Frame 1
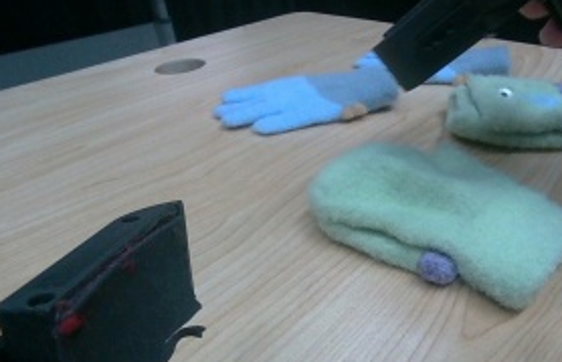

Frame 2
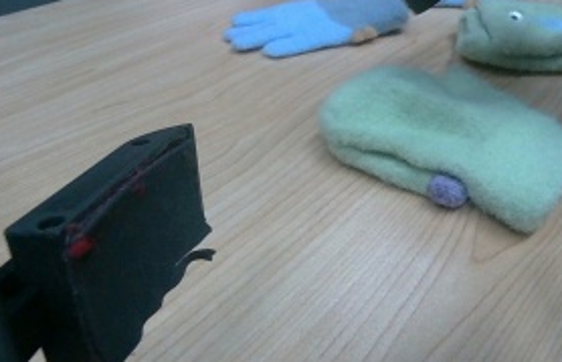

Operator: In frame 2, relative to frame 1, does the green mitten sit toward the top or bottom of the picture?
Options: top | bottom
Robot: top
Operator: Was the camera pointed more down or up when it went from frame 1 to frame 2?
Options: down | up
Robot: down
